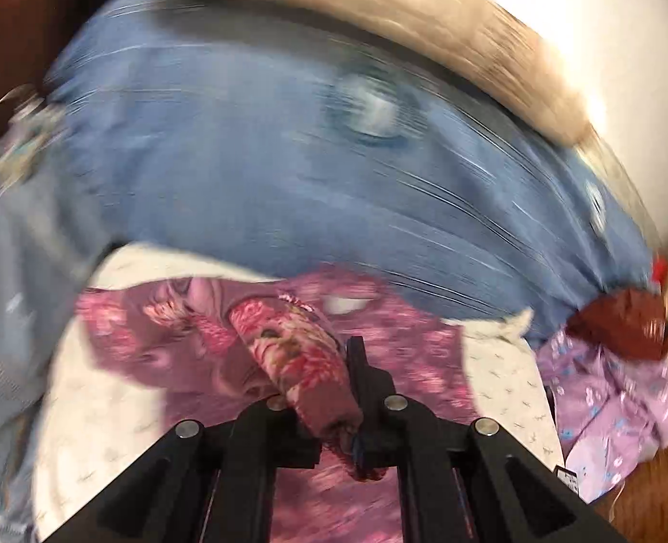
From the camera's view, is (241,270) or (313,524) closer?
(313,524)

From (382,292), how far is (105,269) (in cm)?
43.7

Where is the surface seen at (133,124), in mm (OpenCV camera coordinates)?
(-284, -206, 308)

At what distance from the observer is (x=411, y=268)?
0.46 metres

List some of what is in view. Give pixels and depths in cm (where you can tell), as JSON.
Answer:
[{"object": "blue checked cloth", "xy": [303, 156], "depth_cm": 37.2}, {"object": "lilac patterned garment", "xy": [610, 401]}, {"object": "purple-pink floral garment", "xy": [399, 353], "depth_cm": 41.1}, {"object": "cream cloth", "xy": [110, 416]}, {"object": "grey-blue shirt", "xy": [9, 267]}]

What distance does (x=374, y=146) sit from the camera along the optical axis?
36.9 centimetres

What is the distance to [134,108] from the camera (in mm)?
297

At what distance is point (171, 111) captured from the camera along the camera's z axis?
1.027 ft

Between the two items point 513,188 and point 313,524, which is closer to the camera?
point 313,524

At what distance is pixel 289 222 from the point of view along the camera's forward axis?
41.5 cm

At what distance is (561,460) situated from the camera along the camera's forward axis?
1.219 ft

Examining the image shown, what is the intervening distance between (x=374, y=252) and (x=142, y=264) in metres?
0.35

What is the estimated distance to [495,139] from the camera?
1.160ft

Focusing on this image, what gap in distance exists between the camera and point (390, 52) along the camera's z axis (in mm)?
292

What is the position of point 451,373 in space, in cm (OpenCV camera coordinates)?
(17.8, 15.6, 40.7)

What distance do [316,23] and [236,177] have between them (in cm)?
23.4

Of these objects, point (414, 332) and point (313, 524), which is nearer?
point (313, 524)

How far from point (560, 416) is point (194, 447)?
685mm
